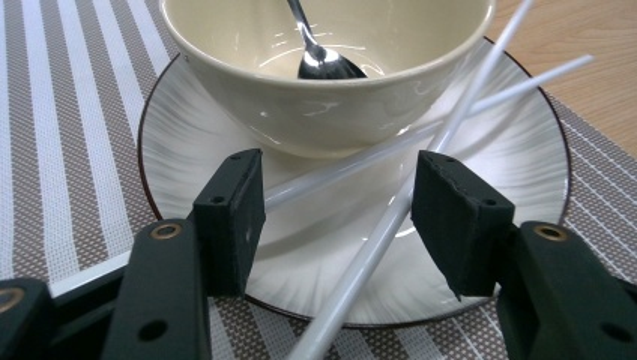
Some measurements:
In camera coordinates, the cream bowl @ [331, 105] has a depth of 10 centimetres.
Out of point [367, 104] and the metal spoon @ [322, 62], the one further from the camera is the metal spoon @ [322, 62].
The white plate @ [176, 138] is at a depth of 15 centimetres.
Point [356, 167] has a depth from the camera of 15 centimetres.
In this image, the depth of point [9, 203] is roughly 15 centimetres.
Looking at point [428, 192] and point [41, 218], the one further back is point [41, 218].
